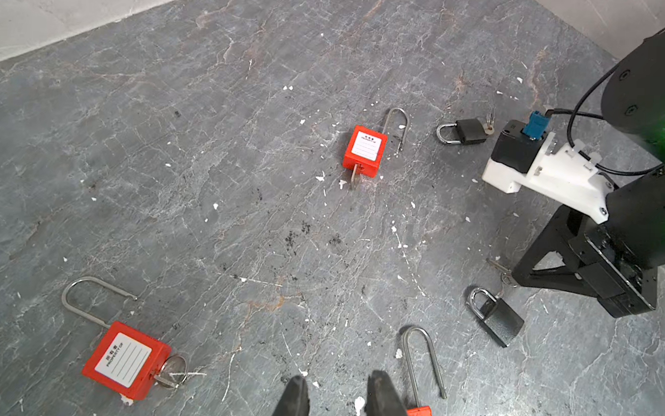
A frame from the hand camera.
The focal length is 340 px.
I need to know which of point column 569, row 349 and point column 57, row 358 is farther from the camera.
Point column 569, row 349
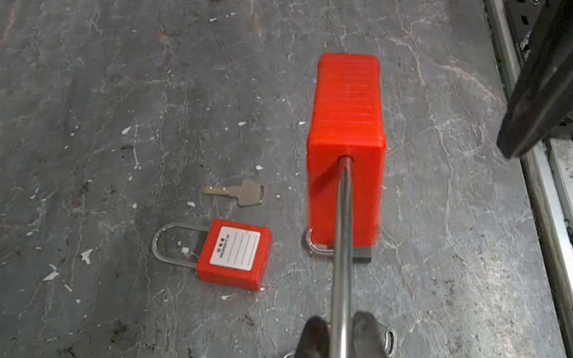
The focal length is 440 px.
I need to know which of point column 523, row 131 and point column 570, row 185 is farther from the camera.
Point column 570, row 185
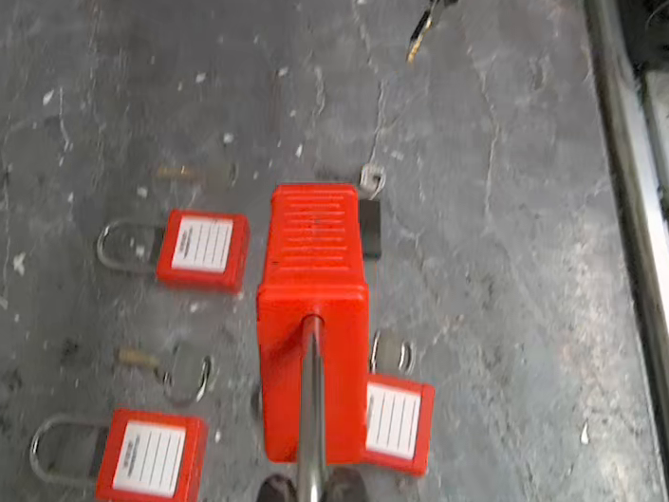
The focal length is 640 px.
I need to know which of point column 41, row 410 and point column 315, row 421 is farther from the camera.
Point column 41, row 410
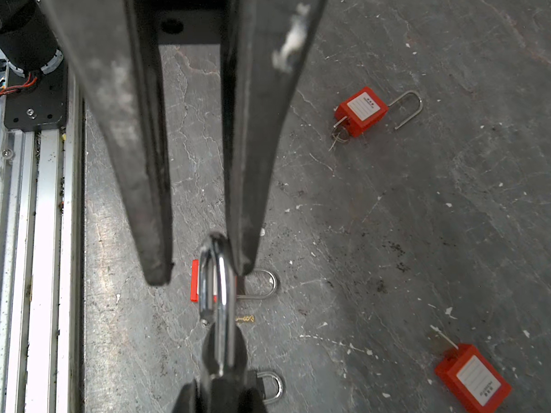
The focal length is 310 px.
I need to know which of point column 481, row 118 and point column 253, row 15 is farther from the camera.
Point column 481, row 118
